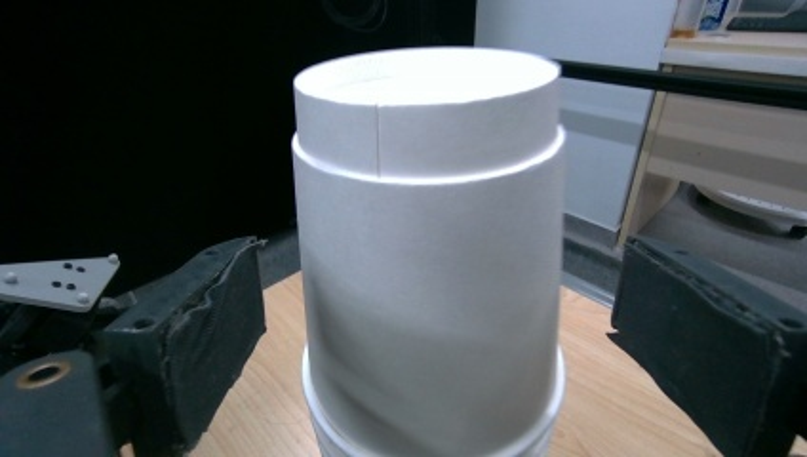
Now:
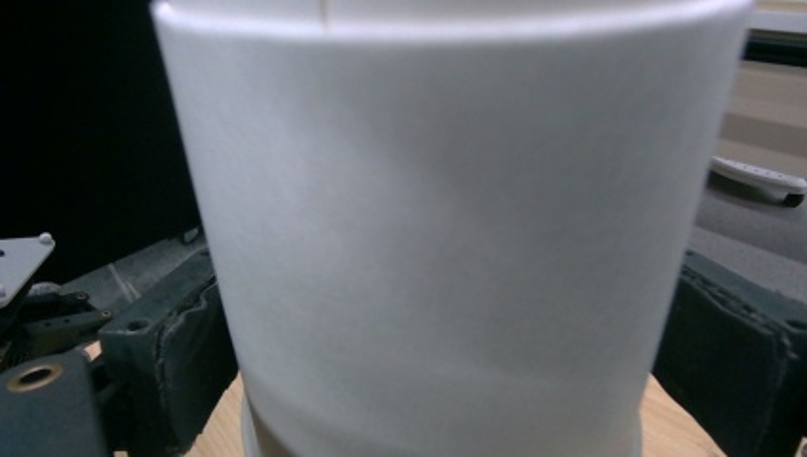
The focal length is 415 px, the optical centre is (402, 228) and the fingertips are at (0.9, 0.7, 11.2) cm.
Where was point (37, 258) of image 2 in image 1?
[108, 274]
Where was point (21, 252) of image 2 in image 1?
[96, 269]
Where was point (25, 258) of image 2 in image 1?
[100, 273]
